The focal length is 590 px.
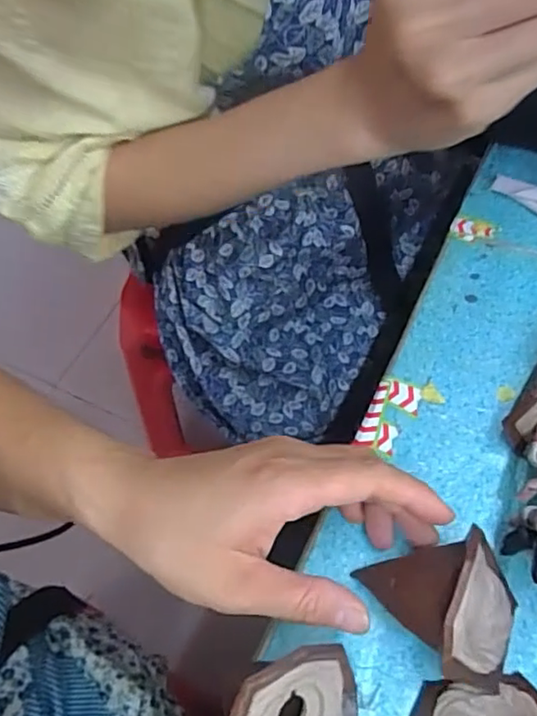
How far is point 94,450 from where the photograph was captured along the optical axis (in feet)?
0.944

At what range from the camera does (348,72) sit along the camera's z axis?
27.4 cm

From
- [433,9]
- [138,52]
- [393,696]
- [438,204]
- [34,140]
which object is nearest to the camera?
[433,9]

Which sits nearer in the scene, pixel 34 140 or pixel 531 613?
pixel 531 613

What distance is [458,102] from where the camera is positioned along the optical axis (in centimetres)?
22.4

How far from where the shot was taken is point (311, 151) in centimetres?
29.8

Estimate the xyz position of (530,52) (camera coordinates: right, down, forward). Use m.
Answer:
(0.098, -0.115, 0.212)

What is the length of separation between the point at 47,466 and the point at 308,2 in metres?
0.258

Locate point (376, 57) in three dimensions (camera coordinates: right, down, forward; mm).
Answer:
(45, -123, 238)

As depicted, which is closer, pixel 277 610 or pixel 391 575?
pixel 277 610

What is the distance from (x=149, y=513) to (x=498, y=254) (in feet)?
0.920

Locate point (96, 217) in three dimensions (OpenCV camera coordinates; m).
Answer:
(-0.105, -0.087, 0.379)

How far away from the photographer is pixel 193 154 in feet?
1.092

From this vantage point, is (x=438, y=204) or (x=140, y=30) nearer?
(x=140, y=30)

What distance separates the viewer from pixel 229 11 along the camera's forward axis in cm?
32.8

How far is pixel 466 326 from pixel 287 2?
20.8 cm

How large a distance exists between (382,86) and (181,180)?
0.469 feet

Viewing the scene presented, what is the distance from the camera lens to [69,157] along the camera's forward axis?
350 mm

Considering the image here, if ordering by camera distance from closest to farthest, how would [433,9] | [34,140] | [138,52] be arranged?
[433,9], [138,52], [34,140]

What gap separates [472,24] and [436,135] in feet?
0.165

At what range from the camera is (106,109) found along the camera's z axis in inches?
12.93

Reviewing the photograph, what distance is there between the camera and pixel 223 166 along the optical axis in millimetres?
324

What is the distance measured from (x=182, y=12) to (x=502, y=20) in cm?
14.7
